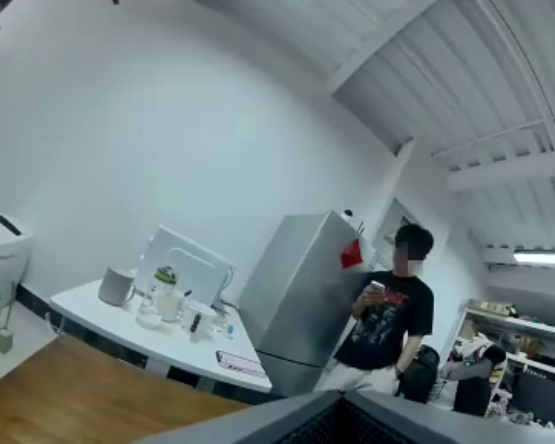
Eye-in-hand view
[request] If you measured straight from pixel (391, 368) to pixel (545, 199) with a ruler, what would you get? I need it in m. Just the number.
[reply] 2.42
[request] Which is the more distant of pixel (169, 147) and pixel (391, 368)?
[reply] pixel (169, 147)
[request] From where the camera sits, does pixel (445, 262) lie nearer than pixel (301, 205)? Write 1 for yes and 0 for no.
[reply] 0
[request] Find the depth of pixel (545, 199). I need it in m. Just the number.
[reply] 1.41
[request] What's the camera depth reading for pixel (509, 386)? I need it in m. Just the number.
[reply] 1.58
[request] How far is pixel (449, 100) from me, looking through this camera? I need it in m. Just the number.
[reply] 1.57
